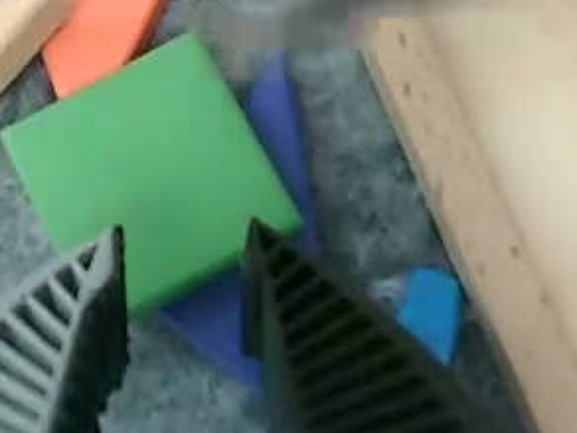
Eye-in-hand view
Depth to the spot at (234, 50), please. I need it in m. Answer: Around 0.157 metres.
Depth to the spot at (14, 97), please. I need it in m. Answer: Around 0.155 metres.
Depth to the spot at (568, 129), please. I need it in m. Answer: Around 0.154 metres.
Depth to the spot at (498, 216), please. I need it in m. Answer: Around 0.145 metres.
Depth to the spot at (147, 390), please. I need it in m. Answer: Around 0.149 metres.
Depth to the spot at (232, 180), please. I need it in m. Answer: Around 0.135 metres.
